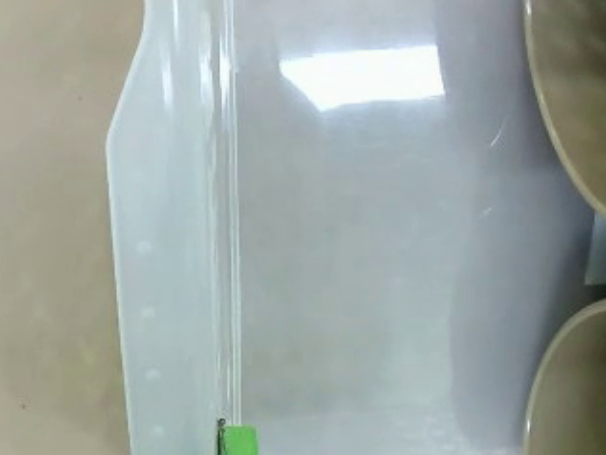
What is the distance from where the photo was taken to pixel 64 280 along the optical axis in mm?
163

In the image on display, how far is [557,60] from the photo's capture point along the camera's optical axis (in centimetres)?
15.5

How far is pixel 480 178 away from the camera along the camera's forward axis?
0.171m

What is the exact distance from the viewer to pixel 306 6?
15.1 cm

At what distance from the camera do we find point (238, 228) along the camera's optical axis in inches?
6.62

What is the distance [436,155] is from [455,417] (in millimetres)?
78

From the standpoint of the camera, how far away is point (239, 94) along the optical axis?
155mm

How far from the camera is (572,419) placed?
17.8 cm

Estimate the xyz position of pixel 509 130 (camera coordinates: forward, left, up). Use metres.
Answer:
(0.169, -0.052, 0.024)

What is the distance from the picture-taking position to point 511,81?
0.542ft

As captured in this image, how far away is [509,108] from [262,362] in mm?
90

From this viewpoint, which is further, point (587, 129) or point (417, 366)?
point (417, 366)

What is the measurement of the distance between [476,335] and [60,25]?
0.135 m

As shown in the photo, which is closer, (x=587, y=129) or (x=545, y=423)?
(x=587, y=129)

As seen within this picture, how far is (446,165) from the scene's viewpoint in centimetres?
16.8

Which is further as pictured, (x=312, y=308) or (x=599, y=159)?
(x=312, y=308)

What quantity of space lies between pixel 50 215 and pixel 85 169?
1.4cm

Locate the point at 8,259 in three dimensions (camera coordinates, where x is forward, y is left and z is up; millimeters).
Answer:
(159, 72, -7)

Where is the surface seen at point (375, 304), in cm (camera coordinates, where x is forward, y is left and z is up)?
(18.1, -1.9, -2.0)

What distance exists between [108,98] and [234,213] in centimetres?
4.1

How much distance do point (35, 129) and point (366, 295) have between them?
0.092 m
